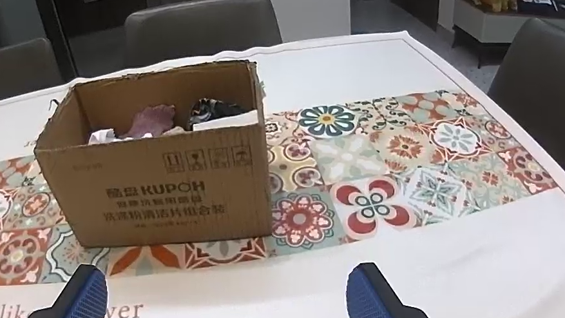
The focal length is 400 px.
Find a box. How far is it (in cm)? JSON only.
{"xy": [192, 185], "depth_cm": 39.1}
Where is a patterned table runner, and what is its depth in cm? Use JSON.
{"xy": [389, 164], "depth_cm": 51.0}
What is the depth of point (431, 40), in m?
2.595
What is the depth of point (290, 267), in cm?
40.7
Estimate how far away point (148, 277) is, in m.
0.420
